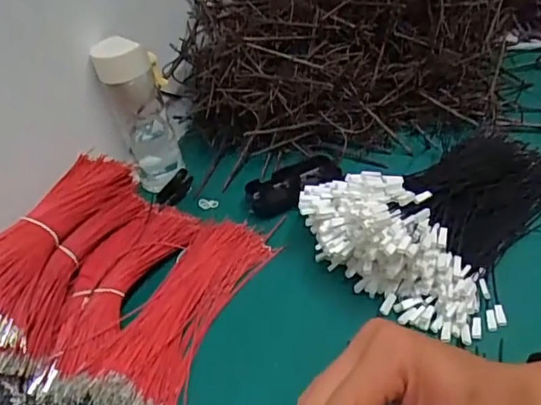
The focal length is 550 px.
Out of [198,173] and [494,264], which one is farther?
[198,173]

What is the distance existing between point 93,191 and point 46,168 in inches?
8.59

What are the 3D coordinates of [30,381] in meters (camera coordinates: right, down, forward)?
(-0.205, 0.153, 0.483)

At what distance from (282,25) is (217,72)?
0.102 m

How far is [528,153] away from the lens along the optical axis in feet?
2.039

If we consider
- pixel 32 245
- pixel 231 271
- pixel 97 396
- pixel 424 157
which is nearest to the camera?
pixel 97 396

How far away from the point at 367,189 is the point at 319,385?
0.816 ft

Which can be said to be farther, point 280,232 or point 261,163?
point 261,163

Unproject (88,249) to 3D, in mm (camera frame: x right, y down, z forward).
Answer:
(-181, 47, 557)

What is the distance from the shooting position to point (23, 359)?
475 mm

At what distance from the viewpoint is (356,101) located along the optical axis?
69.3 cm

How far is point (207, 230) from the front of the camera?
622 mm

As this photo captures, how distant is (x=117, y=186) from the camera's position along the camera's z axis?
60.5 cm

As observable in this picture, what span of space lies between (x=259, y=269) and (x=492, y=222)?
23.9cm

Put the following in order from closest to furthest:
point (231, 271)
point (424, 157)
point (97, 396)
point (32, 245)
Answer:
point (97, 396) < point (32, 245) < point (231, 271) < point (424, 157)

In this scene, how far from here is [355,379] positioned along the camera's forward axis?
0.251 metres

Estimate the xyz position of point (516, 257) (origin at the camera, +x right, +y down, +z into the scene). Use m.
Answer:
(0.239, 0.053, 0.527)

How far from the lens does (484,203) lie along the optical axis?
1.785 feet

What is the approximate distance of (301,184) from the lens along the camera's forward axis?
65.3 cm

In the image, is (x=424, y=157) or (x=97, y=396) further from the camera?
(x=424, y=157)

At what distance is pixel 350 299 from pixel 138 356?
0.196 meters

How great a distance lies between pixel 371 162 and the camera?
2.224 ft

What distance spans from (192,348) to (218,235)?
141 millimetres
